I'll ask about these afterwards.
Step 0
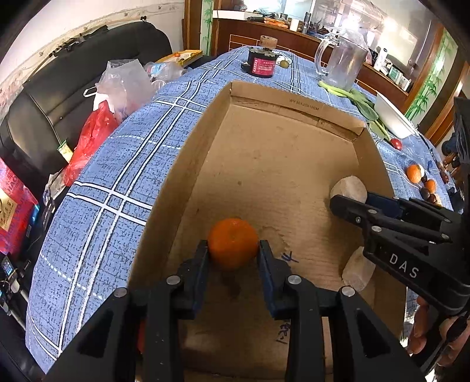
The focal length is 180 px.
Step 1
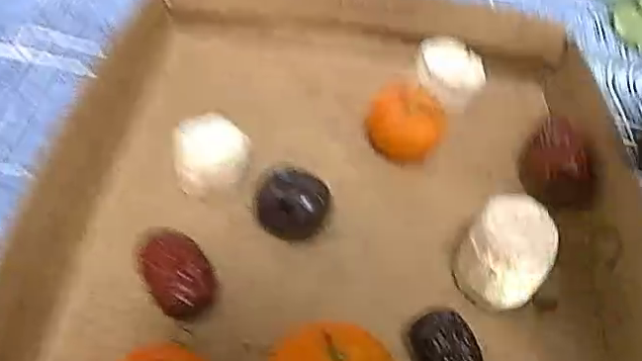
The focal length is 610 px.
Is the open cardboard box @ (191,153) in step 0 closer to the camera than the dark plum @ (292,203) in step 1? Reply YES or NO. YES.
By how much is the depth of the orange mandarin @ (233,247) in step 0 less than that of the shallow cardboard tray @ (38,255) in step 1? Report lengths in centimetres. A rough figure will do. 8 cm.
